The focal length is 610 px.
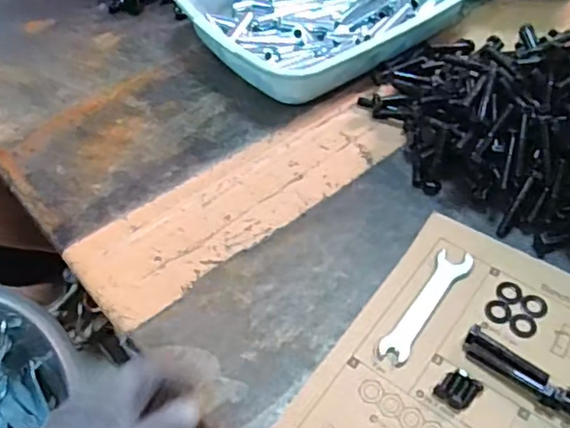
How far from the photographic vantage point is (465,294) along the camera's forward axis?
468 millimetres

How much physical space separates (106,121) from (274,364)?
341 mm

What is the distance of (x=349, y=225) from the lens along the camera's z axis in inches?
21.71

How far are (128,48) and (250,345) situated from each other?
0.435 m

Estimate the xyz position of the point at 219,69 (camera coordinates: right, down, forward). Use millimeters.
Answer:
(-76, -168, 710)

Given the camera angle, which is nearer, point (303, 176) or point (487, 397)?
point (487, 397)

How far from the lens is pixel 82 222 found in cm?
56.5

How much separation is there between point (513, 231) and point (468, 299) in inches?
4.55

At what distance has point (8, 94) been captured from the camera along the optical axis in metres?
0.694

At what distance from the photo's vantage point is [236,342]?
48.1 cm

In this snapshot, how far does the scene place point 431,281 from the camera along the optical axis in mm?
474

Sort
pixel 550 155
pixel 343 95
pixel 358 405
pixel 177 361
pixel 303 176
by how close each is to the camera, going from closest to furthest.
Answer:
1. pixel 358 405
2. pixel 177 361
3. pixel 550 155
4. pixel 303 176
5. pixel 343 95

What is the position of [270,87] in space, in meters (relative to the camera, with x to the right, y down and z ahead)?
(-0.015, -0.135, 0.649)

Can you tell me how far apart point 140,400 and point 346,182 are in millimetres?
301

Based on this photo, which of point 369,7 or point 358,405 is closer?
point 358,405

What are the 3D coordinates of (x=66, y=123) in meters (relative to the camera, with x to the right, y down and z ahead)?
(-0.233, -0.097, 0.656)

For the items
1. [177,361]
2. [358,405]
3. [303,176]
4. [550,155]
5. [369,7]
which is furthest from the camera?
[369,7]

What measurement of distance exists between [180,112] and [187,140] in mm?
45

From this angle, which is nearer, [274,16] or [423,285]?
[423,285]

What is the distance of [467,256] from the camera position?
1.598 ft

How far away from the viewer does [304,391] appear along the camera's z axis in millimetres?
420

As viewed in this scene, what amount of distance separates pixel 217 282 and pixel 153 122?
22.5 centimetres

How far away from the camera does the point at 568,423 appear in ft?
1.316
